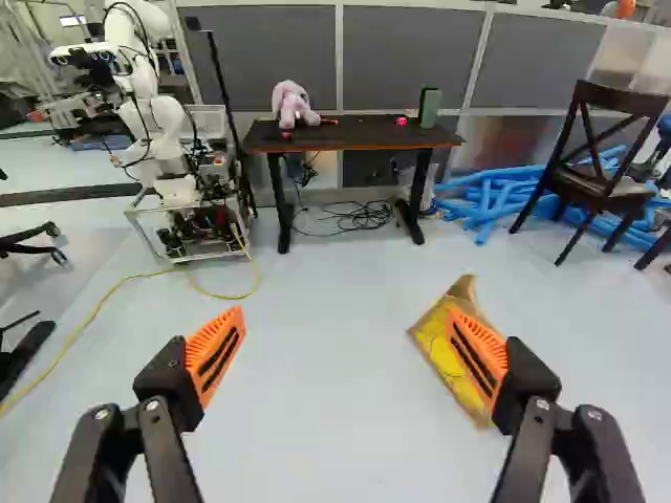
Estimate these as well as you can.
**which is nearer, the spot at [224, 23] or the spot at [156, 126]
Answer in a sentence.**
Of the spot at [224, 23] and the spot at [156, 126], the camera is closer to the spot at [156, 126].

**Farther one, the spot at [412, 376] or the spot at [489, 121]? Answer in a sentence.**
Of the pair the spot at [412, 376] and the spot at [489, 121], the one farther out is the spot at [489, 121].

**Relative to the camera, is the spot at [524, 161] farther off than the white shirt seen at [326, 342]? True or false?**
This image doesn't seem to have a white shirt in it.

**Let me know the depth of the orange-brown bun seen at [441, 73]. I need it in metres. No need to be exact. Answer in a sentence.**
I can't answer that: there isn't an orange-brown bun in the photo.

